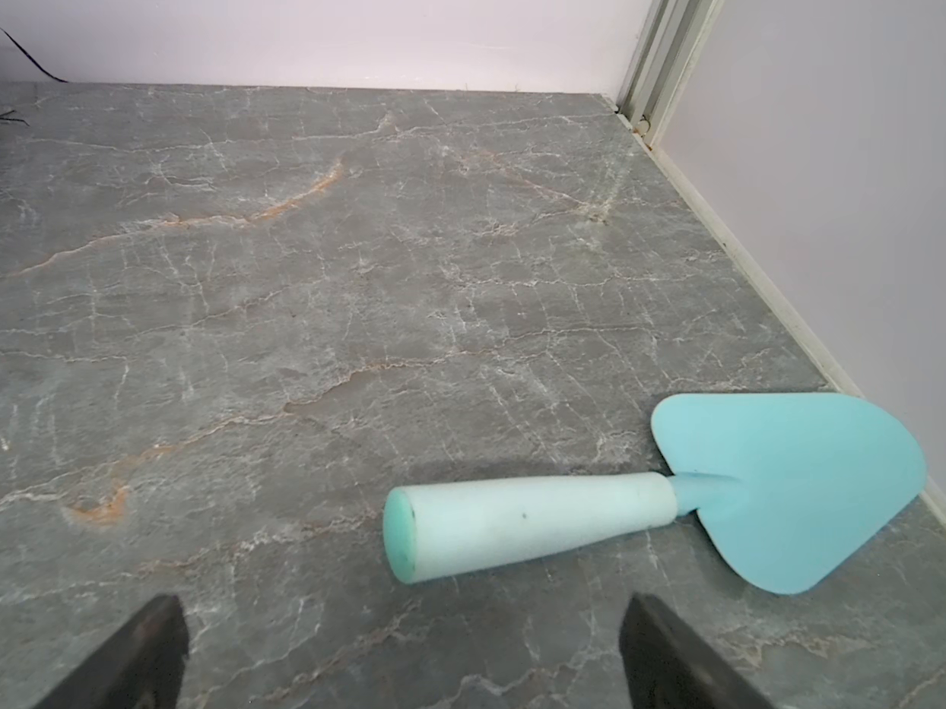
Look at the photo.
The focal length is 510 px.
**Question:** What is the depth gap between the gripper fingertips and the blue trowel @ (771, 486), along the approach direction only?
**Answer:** 8.5 cm

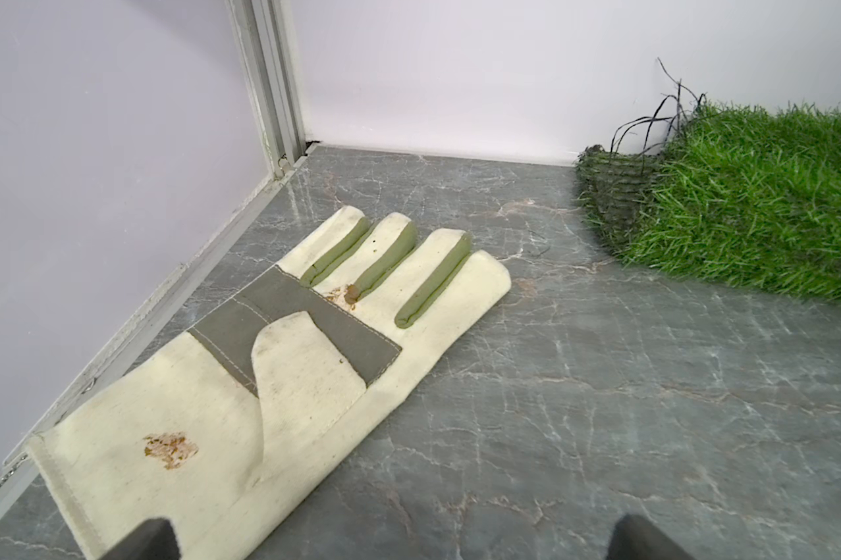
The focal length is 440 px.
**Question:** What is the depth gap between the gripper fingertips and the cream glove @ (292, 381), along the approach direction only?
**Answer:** 12.8 cm

